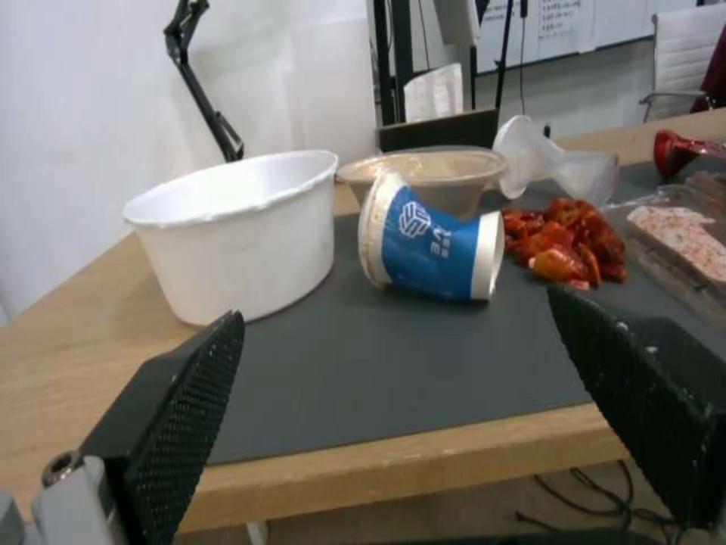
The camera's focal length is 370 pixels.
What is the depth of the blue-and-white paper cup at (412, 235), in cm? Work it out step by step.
True size ≈ 13.0 cm
Opposite edges: (359, 221), (502, 259)
Size in pixels = √((502 − 359)² + (259 − 221)²) = 148 px
Distance from the camera = focal length × true size / size in pixels = 370 × 13.0 / 148 = 32.5 cm
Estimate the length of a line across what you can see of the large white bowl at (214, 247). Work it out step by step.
True size ≈ 18.0 cm
Opposite edges: (151, 264), (332, 217)
Size in pixels = √((332 − 151)² + (264 − 217)²) = 187 px
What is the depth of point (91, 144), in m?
0.806
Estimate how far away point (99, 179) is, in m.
0.830
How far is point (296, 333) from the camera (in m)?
0.338
